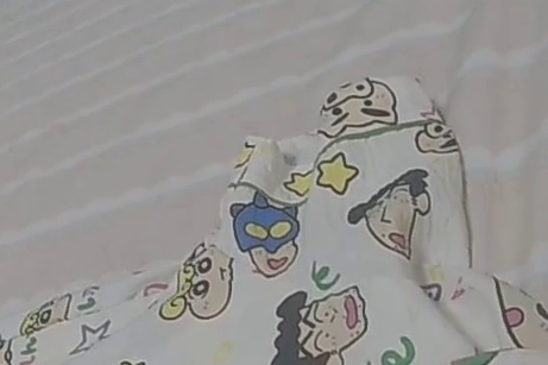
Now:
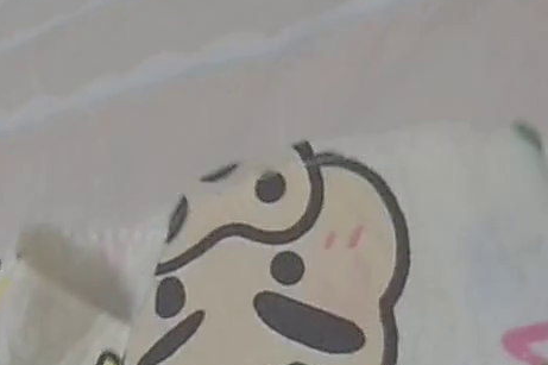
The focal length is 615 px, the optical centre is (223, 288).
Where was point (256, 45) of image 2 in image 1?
[297, 80]
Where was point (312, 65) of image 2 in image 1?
[327, 84]
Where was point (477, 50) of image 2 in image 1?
[391, 70]
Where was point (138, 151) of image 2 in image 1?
[256, 124]
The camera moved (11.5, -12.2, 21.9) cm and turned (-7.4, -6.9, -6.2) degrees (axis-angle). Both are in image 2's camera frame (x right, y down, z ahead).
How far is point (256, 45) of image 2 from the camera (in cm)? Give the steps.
Match in image 1: (297, 80)
Lens distortion: too large to triangulate
Estimated depth ≈ 18.7 cm
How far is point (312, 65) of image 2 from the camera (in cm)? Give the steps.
Match in image 1: (327, 84)
Lens distortion: too large to triangulate
Estimated depth ≈ 16.6 cm
